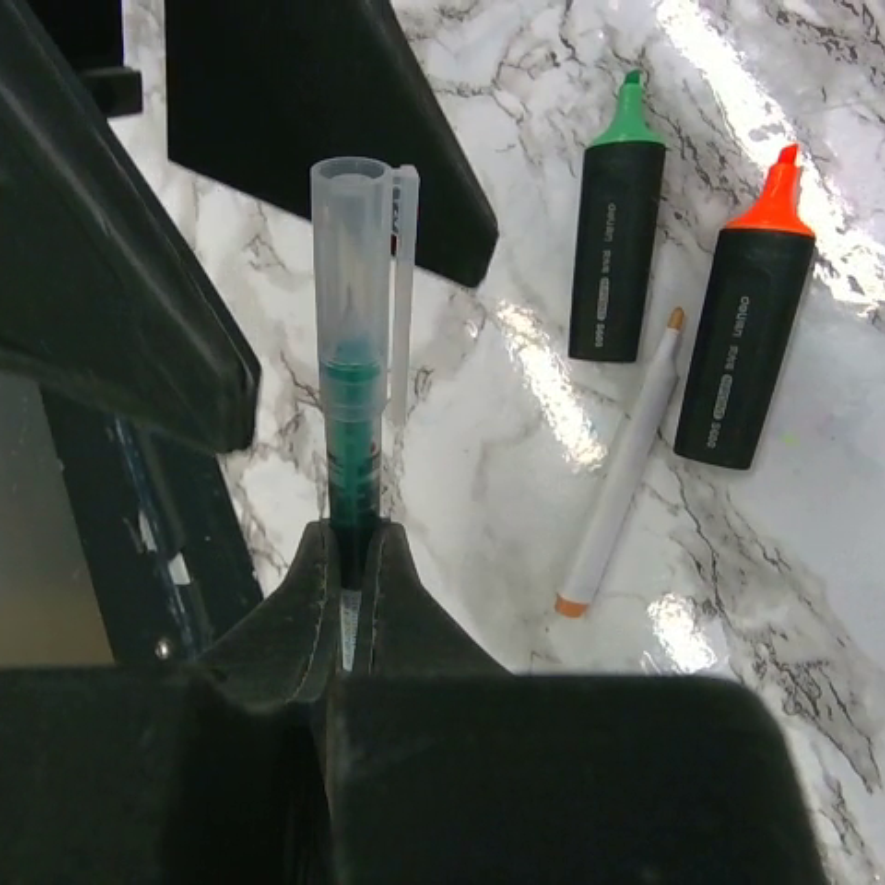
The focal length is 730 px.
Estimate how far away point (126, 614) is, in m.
0.402
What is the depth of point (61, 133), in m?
0.070
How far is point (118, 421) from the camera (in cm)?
40.9
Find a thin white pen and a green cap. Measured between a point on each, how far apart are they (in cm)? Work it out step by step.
Thin white pen: pixel (627, 460), depth ≈ 24.5 cm
Green cap: pixel (629, 115), depth ≈ 24.2 cm
Offset in the image plane ≈ 11.6 cm
Depth offset = 24.5 − 24.2 = 0.3 cm
Distance = √(offset in the image plane² + depth offset²) = √(11.6² + 0.3²) = 11.6 cm
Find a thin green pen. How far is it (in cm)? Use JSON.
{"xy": [351, 434], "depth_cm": 12.5}
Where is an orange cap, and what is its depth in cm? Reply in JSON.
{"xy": [780, 188], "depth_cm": 21.7}
